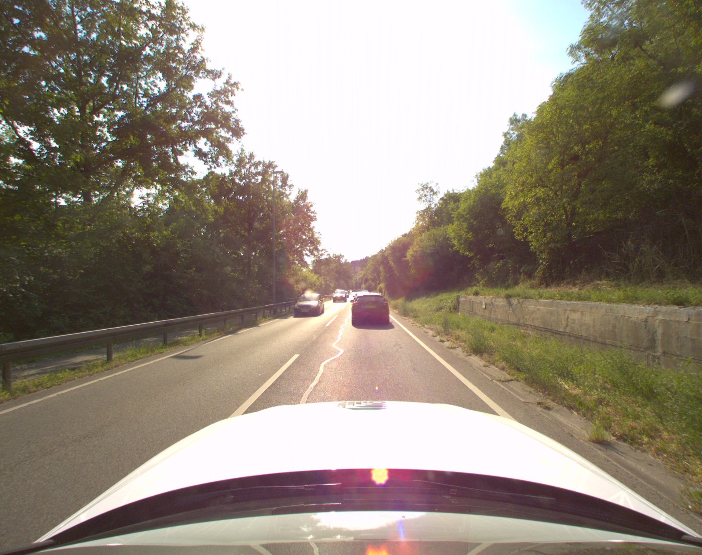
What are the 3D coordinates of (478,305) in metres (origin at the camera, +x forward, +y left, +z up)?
(11.96, -5.24, -1.12)

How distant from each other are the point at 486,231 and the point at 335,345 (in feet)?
43.5

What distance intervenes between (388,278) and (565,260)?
34.4 m

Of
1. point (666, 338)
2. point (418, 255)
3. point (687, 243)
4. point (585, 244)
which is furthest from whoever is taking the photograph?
point (418, 255)

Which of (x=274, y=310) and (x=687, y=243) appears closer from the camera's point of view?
(x=687, y=243)

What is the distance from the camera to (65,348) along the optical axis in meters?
5.94

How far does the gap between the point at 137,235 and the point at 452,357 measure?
13.1 m

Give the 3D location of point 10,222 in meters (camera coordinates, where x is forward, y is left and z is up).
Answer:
(9.05, 10.00, 1.59)

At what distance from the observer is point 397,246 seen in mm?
35582

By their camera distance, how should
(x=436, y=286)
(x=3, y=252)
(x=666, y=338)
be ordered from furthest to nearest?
1. (x=436, y=286)
2. (x=3, y=252)
3. (x=666, y=338)

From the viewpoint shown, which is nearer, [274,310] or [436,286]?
[274,310]

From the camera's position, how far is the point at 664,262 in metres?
6.76

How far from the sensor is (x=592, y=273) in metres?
8.58

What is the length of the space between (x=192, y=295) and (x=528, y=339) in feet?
51.4

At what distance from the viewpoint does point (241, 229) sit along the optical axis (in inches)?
1153

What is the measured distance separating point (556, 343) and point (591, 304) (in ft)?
4.08

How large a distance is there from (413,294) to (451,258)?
930 cm

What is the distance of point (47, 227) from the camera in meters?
10.2

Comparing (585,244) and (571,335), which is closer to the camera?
(571,335)

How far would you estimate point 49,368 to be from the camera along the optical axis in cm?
681

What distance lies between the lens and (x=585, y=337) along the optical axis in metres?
6.06

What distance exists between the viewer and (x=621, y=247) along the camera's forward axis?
26.5 feet

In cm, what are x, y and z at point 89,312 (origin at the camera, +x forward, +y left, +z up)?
(1034, 893, -120)
